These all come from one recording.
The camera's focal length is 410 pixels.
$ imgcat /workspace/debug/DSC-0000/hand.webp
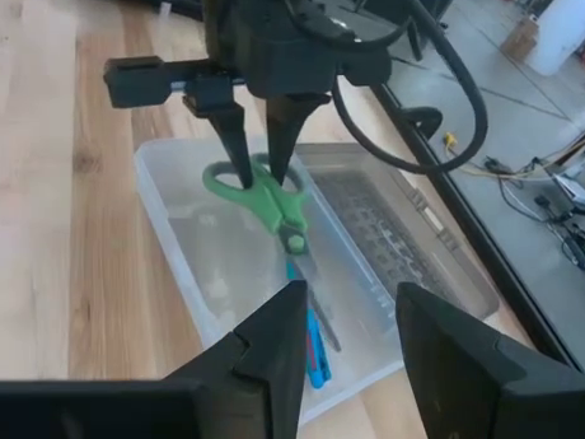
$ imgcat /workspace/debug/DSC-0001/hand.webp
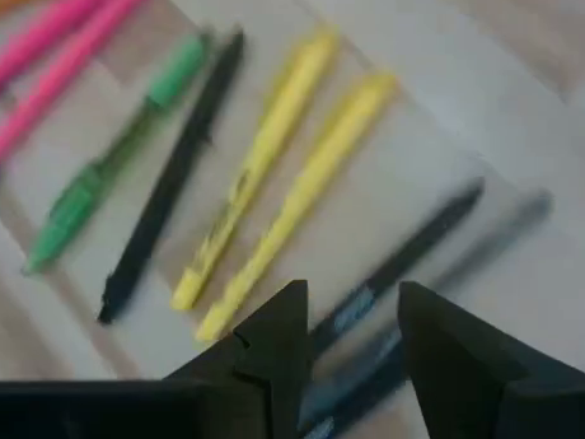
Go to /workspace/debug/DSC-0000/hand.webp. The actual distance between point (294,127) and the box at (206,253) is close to 4.3 in.
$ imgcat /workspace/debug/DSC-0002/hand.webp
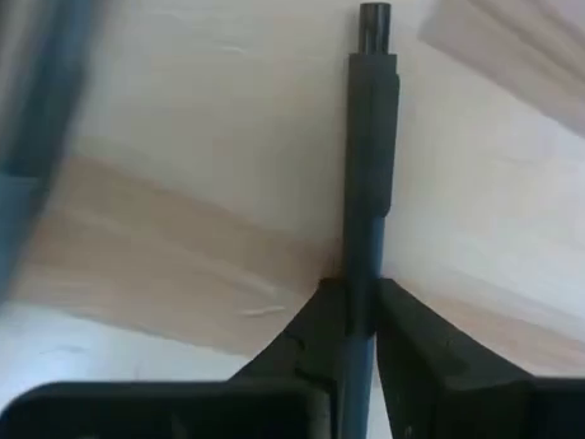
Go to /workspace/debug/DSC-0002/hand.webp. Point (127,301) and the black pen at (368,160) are 2.3 in apart.
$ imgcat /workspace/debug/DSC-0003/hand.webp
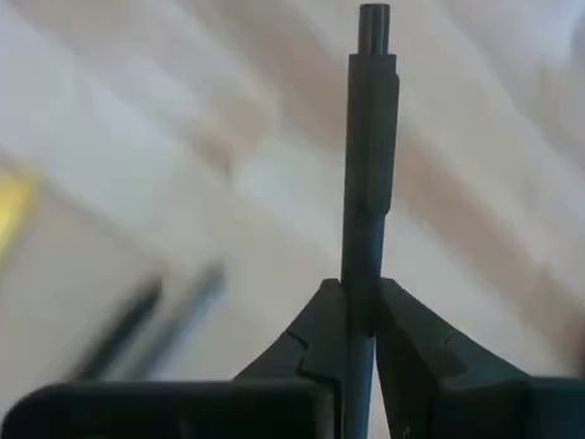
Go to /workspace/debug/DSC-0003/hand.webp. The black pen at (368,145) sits 3.2 in from the camera.
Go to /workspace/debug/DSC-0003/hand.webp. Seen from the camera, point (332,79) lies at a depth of 7.9 in.
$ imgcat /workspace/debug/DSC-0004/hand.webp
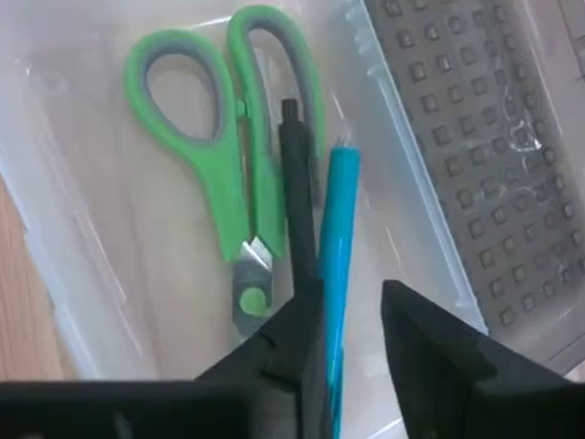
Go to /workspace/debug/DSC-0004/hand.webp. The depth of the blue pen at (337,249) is 6.5 in.
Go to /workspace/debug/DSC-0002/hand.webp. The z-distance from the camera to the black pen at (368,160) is 3.3 in.
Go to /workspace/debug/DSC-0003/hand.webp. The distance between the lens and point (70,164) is 6.3 in.
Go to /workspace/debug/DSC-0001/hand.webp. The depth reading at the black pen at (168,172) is 7.3 in.
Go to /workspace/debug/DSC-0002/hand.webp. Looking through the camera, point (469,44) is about 3.3 in away.
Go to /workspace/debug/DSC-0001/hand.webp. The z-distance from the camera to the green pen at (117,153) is 7.6 in.
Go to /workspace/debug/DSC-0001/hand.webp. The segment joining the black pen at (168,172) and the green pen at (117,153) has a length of 1.1 in.
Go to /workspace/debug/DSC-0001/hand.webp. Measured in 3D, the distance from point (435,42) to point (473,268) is 3.9 in.
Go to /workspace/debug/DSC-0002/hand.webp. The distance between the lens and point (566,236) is 4.3 in.
